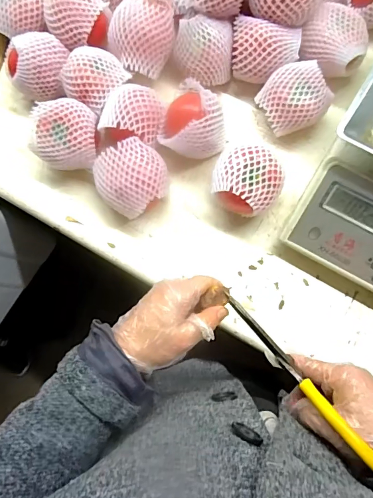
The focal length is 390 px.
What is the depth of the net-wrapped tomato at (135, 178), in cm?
49.5
